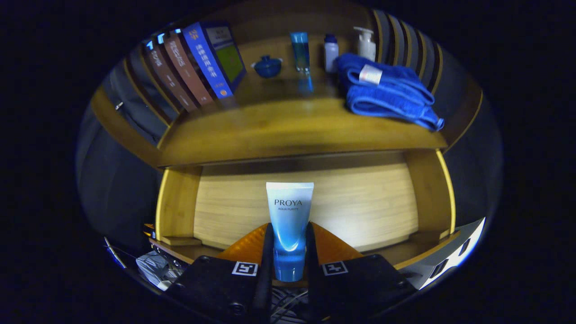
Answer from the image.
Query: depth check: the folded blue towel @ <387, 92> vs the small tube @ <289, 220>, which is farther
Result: The folded blue towel.
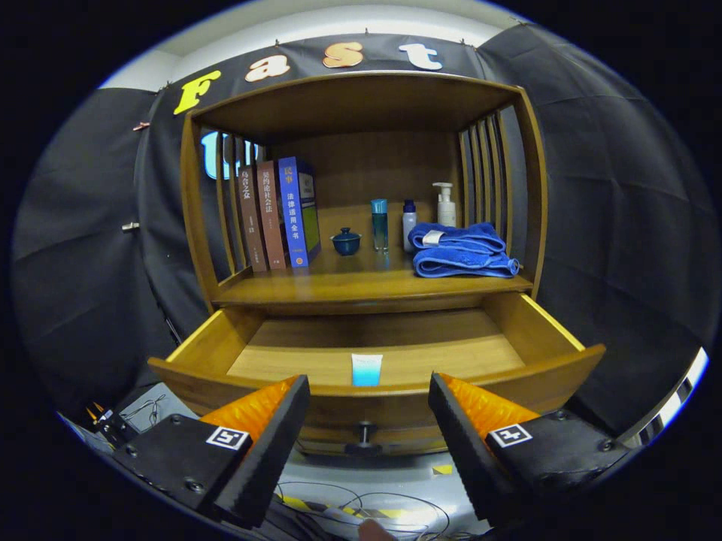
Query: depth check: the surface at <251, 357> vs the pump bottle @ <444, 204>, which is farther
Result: The pump bottle @ <444, 204>.
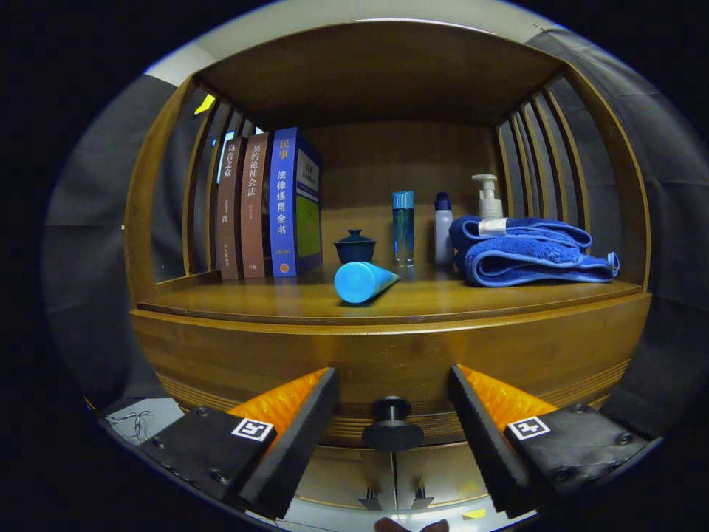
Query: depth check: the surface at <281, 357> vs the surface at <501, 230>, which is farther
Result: The surface at <501, 230>.
